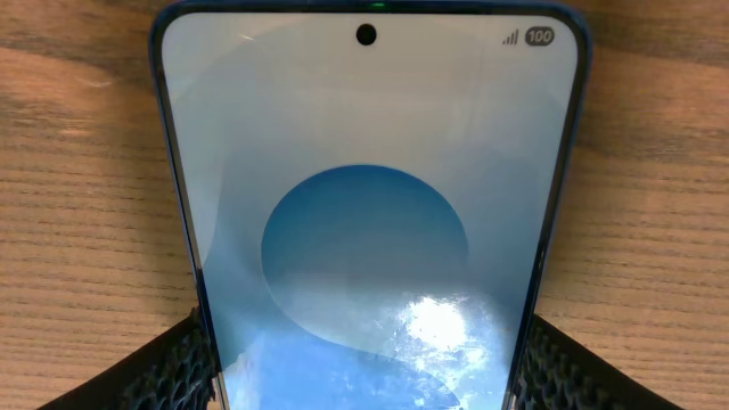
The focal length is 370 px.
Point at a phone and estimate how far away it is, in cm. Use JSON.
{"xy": [370, 119], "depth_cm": 6.6}
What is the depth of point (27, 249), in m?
0.086
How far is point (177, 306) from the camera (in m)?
0.092
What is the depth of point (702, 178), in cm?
7.9
